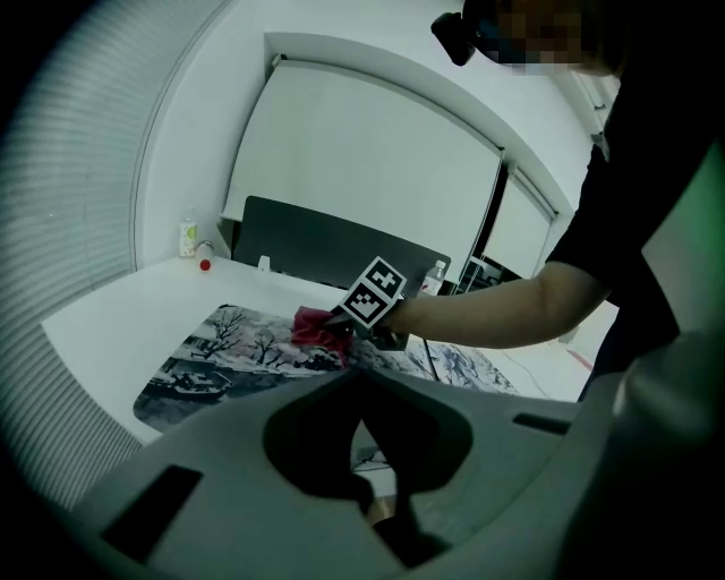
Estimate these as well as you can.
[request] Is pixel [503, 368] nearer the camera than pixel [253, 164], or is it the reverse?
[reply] pixel [503, 368]
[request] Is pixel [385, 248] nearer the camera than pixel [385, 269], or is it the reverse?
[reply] pixel [385, 269]
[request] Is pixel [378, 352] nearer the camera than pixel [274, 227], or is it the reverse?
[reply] pixel [378, 352]
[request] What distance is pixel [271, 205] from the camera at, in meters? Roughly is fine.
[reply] 0.51 meters
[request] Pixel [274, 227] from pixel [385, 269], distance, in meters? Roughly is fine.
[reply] 0.46 meters
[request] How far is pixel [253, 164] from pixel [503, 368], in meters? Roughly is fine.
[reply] 1.26 meters
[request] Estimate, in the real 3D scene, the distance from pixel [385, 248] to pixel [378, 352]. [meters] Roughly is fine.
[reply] 0.37 meters
